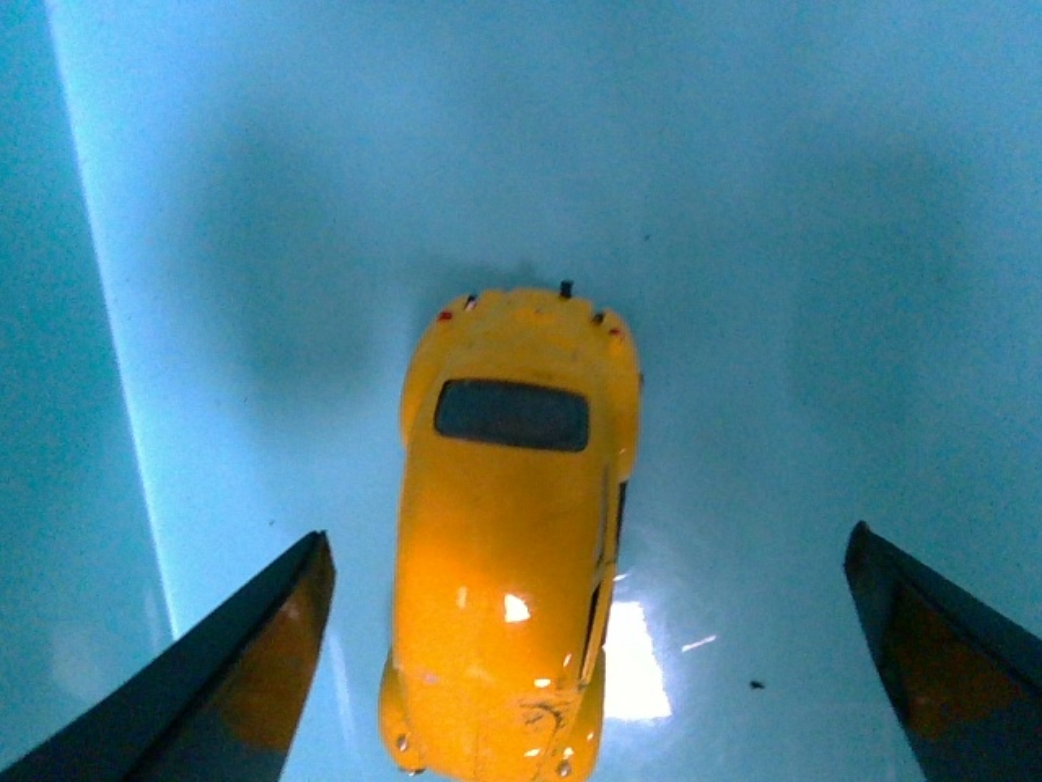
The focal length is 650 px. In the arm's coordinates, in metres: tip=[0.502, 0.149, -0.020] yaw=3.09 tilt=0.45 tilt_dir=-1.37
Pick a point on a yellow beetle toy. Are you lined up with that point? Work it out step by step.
Yellow beetle toy: pixel (513, 522)
Going straight down, the gripper lands at: (577, 537)
Error right in the picture ≈ -0.010 m
Error up in the picture ≈ 0.003 m
Picture right, in the arm's axes = (cos(yaw), sin(yaw)) = (cos(3.09), sin(3.09)) = (-0.999, 0.052)
Picture up, in the arm's axes = (-sin(yaw), cos(yaw)) = (-0.052, -0.999)
Move = error right × picture right + error up × picture up = -0.010 × (-0.999, 0.052) + 0.003 × (-0.052, -0.999) = (0.010, -0.004) m
Goal = tip + move = (0.502, 0.149) + (0.010, -0.004) = (0.512, 0.145) m
Length of the move = √(0.010² + (-0.004)²) = 0.011 m
Lined up (within 0.02 m)? 0.011 < 0.02, so yes
